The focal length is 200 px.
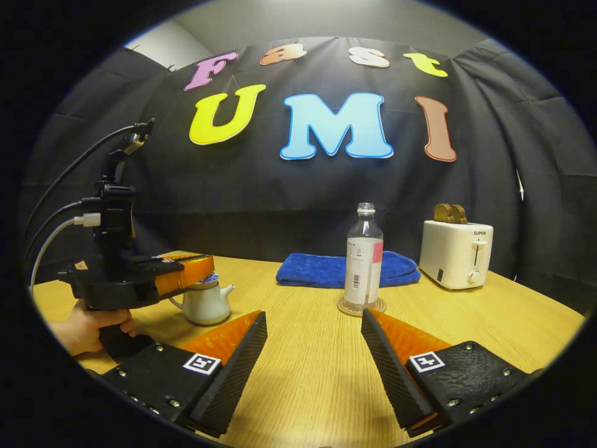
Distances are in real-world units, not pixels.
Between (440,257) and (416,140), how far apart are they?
457 millimetres

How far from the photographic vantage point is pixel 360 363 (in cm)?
16.5

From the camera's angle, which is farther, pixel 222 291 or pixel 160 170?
pixel 160 170

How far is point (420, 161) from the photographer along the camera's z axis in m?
0.534

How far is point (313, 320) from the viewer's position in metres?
0.277

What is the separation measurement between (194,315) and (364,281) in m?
0.275

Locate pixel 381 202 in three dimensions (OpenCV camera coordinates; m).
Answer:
(0.254, -0.077, 0.565)

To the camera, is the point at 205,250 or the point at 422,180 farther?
the point at 205,250

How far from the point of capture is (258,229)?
63.8 centimetres

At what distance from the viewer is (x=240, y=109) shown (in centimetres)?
60.4

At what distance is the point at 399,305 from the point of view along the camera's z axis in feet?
0.990

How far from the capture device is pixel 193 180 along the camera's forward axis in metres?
0.665

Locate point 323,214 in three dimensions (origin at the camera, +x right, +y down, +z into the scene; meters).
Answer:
(0.075, -0.031, 0.598)

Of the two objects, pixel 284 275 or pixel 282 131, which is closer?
pixel 284 275

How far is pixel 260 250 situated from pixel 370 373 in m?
0.549

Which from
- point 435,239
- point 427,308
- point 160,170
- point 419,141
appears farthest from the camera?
point 160,170

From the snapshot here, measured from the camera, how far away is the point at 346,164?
57.5cm

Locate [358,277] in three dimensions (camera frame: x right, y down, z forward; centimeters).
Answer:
(9.5, 9.7, 29.4)

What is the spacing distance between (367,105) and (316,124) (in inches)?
8.21

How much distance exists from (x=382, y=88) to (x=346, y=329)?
871 millimetres

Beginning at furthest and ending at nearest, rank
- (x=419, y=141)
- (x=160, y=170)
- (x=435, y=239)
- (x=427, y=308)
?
(x=160, y=170) > (x=419, y=141) > (x=435, y=239) > (x=427, y=308)

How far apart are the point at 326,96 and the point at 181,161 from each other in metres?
0.618

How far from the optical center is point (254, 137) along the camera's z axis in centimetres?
61.7
